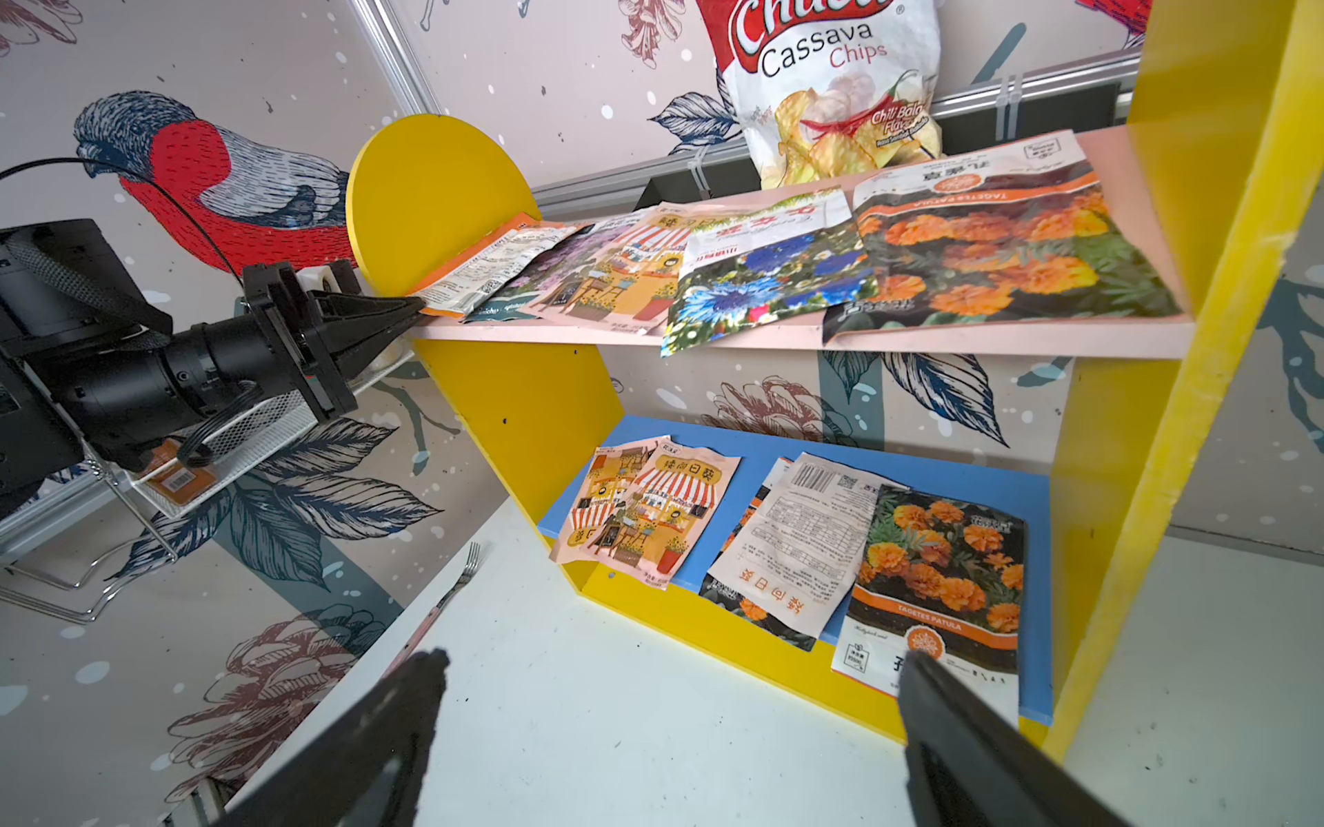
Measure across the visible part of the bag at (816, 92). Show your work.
True size ≈ 15.9 cm
Edges: (729, 94), (932, 91)
Apparent size = √((932 − 729)² + (94 − 91)²) = 203 px
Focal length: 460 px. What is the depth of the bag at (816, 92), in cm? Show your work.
Depth = focal length × true size / apparent size = 460 × 15.9 / 203 = 36.0 cm
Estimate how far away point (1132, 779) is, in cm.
36.2
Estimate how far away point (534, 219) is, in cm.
51.8
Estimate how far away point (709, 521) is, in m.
0.485
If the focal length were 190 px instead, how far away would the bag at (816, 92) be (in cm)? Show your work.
Depth = focal length × true size / apparent size = 190 × 15.9 / 203 = 14.9 cm
